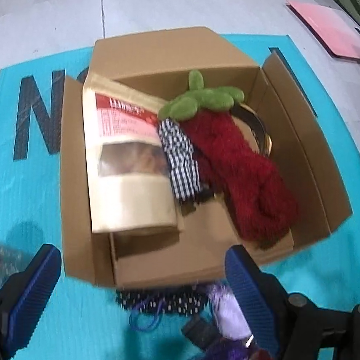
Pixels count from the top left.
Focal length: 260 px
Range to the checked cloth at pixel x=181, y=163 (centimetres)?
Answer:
28.5
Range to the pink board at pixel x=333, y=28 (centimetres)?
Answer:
48.6
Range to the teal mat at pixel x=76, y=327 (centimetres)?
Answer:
27.0
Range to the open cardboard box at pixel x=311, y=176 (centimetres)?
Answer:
24.0
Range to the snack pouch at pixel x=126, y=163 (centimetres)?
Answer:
26.3
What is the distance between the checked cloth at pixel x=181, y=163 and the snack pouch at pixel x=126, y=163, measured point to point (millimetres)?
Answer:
63
